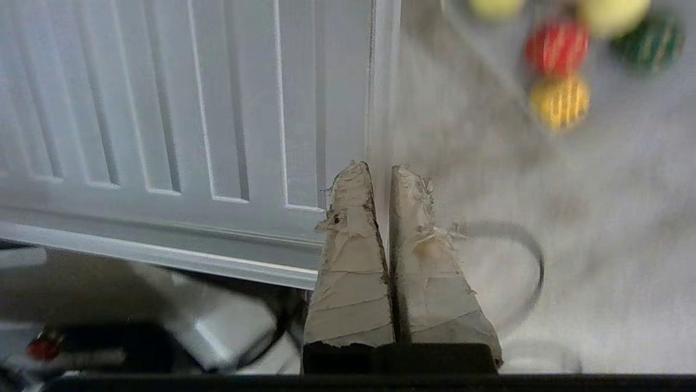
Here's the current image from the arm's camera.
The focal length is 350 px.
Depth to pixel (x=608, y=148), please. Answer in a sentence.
The range from the camera to pixel (x=608, y=148) is 48.2 cm.

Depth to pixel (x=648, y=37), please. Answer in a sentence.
The range from the camera to pixel (x=648, y=37) is 36.4 cm.

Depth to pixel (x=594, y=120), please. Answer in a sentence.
The range from the camera to pixel (x=594, y=120) is 46.1 cm.

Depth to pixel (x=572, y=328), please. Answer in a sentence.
The range from the camera to pixel (x=572, y=328) is 67.5 cm.

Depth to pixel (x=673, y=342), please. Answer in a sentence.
The range from the camera to pixel (x=673, y=342) is 70.4 cm.

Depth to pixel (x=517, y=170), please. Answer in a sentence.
The range from the camera to pixel (x=517, y=170) is 50.2 cm.

